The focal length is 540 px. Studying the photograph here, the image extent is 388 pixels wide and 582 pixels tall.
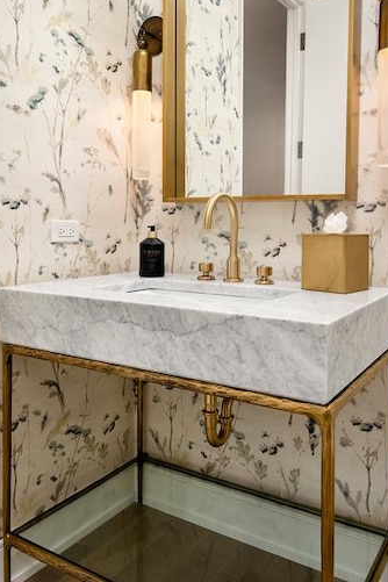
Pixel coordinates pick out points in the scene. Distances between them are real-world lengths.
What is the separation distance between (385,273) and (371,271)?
1.5 inches

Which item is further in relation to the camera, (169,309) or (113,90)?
(113,90)

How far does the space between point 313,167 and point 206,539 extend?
1.12m

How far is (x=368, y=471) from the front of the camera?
5.03 feet

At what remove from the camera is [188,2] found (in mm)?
1695

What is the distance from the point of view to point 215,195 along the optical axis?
1499mm

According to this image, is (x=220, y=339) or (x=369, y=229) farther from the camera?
(x=369, y=229)

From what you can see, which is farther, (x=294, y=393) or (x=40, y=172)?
(x=40, y=172)

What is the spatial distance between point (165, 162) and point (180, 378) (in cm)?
86

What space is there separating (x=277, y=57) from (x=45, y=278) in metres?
0.94

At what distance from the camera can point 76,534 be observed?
1685mm

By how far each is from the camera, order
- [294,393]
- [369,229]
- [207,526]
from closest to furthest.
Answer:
[294,393] < [369,229] < [207,526]

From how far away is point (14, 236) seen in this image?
1.49 meters

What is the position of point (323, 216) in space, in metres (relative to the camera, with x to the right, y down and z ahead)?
(0.37, -0.22, 1.50)

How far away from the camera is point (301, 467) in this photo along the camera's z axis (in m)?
1.64

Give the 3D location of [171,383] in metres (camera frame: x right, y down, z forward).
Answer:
(-0.05, 0.19, 1.17)

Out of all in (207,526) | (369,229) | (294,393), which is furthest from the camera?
(207,526)

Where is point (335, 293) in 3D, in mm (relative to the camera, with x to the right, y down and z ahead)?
(348, 2, 1315)

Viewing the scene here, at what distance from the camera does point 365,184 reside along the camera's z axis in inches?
56.5

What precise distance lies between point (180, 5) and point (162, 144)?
0.46 meters

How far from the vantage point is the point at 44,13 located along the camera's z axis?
1.49m

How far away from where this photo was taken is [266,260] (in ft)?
5.31

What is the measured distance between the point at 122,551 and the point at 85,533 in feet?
0.61
